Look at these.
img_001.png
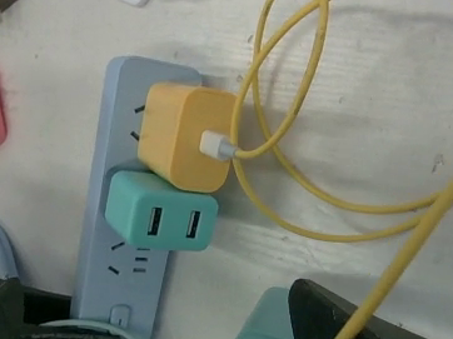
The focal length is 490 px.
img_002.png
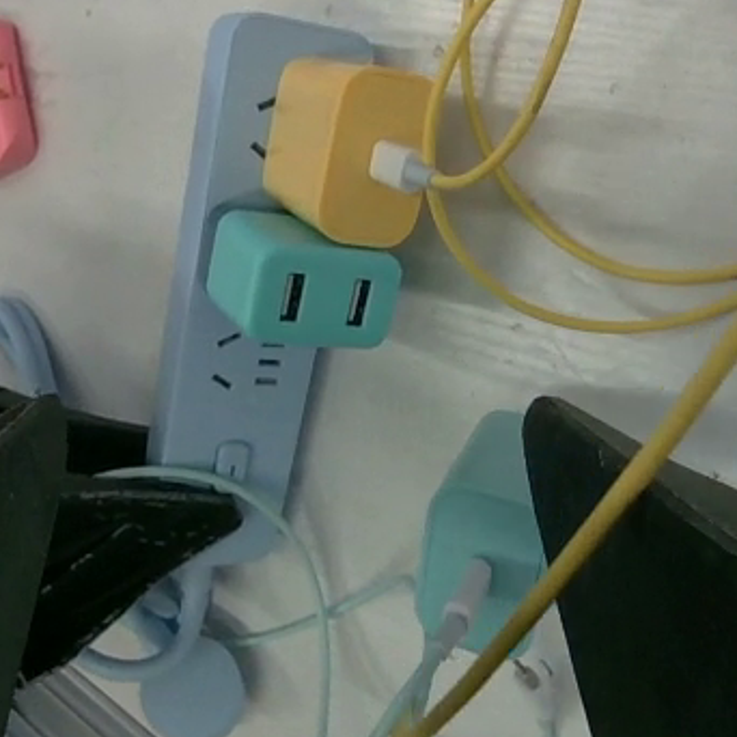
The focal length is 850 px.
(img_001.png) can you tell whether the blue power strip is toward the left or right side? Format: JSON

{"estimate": "left"}

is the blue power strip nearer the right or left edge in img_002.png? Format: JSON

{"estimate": "left"}

